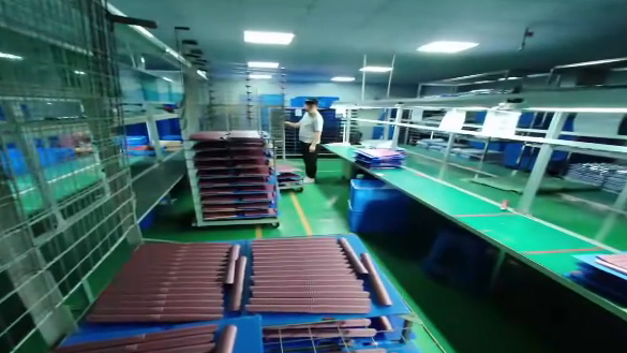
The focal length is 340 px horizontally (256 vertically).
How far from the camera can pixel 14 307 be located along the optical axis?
1.592ft

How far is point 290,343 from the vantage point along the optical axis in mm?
691

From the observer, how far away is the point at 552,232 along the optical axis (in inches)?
66.02

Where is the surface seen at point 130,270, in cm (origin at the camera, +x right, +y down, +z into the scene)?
(-51.3, 34.8, 89.5)

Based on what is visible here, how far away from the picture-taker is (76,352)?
0.526m

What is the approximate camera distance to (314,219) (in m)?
4.139

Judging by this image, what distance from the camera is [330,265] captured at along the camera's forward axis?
0.908 meters

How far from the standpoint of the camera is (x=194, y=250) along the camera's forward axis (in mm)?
1033

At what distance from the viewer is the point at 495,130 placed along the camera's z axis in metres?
2.048

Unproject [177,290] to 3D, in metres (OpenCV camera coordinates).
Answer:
(-0.336, 0.374, 0.780)

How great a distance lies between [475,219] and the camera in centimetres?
187.2
